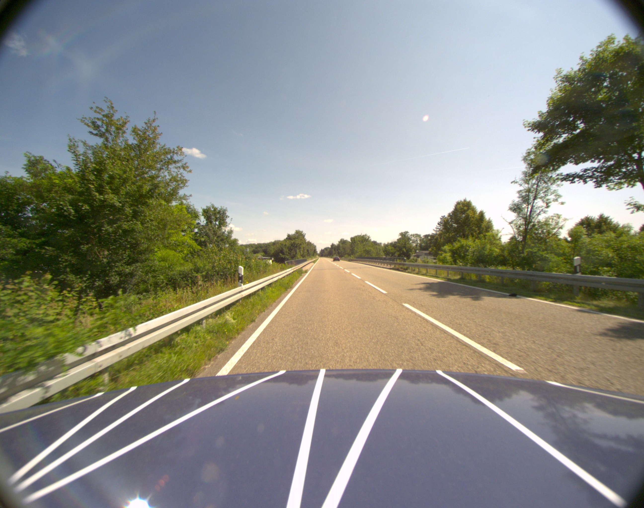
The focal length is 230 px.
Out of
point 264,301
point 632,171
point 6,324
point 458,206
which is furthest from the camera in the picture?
point 458,206

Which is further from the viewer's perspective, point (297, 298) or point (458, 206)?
point (458, 206)

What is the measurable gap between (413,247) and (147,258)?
49724mm

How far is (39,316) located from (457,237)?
34059mm

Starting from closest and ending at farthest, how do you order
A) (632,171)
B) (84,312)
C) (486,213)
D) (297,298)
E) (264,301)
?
(84,312)
(264,301)
(297,298)
(632,171)
(486,213)

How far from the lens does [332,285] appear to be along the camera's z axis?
12949 millimetres

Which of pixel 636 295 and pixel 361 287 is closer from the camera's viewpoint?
pixel 636 295

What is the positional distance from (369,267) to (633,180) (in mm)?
21092

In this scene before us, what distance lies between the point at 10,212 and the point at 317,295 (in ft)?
57.0

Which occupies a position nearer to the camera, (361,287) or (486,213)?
(361,287)

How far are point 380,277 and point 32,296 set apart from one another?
49.8ft

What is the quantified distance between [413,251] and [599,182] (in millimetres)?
40698

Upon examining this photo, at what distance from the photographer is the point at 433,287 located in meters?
10.8

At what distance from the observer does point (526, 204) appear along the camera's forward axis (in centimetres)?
1787

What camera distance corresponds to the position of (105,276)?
780 centimetres

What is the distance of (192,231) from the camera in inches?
806

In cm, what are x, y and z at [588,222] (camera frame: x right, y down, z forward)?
(4010, -516, 3421)

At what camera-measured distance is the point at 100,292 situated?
9.29 meters

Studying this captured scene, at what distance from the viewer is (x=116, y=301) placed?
9.76m

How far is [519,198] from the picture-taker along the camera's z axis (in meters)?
18.5

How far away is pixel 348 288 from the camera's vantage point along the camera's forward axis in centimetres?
1158

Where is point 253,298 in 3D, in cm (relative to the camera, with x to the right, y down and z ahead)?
(-243, 147, 782)

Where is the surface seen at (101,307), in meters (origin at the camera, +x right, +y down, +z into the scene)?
(-9.35, 2.15, 9.54)
